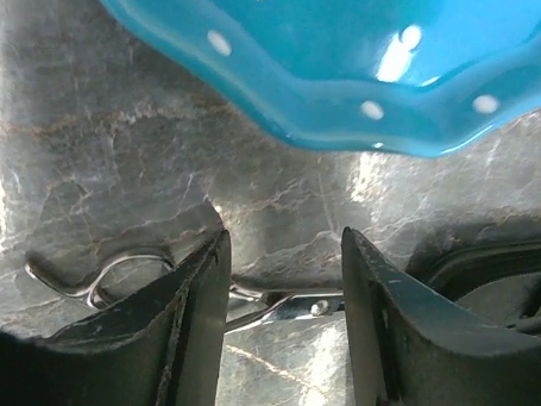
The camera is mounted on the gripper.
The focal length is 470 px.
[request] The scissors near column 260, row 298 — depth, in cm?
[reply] 17.2 centimeters
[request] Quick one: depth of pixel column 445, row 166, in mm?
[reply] 176 millimeters
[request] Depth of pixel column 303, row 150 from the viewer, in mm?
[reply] 150 millimeters
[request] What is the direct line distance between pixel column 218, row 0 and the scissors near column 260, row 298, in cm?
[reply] 10.4 centimeters
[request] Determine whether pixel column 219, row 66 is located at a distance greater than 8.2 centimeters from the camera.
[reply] Yes
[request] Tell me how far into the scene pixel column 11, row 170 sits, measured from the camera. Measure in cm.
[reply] 12.1 centimeters
